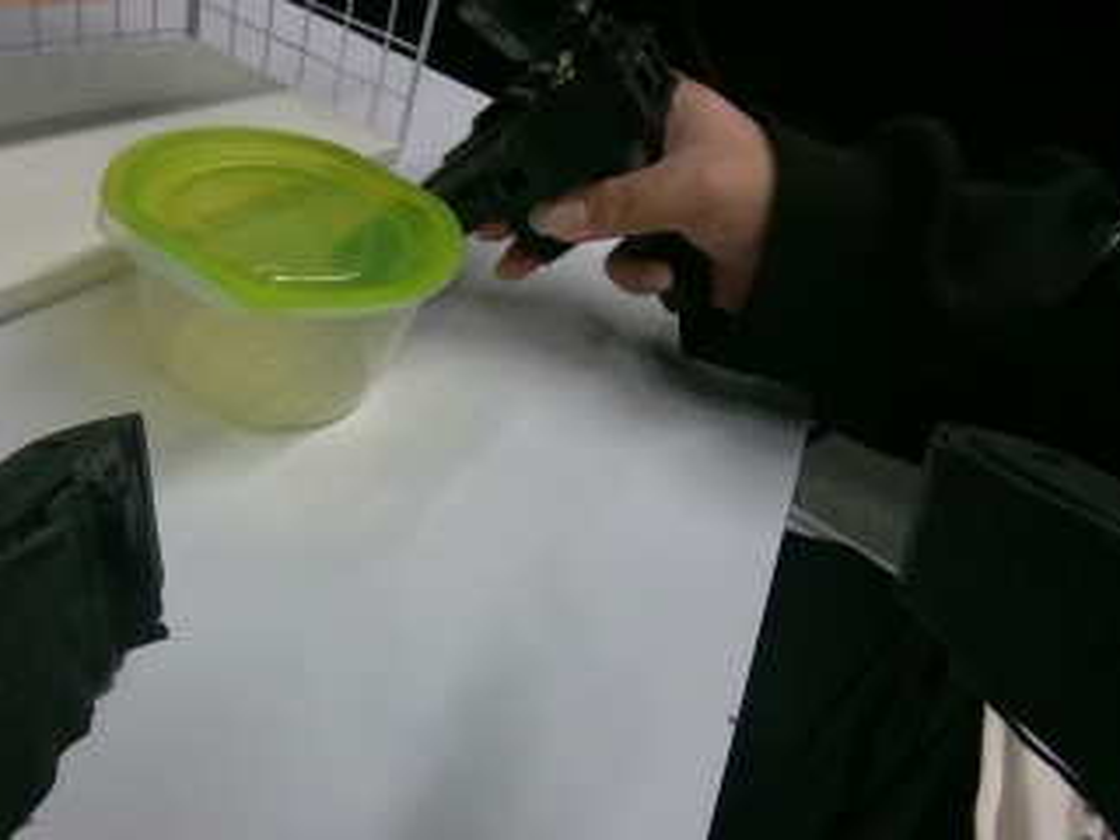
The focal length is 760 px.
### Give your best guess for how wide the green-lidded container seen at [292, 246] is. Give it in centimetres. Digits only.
10.2

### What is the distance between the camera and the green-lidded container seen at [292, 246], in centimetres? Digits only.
24.3

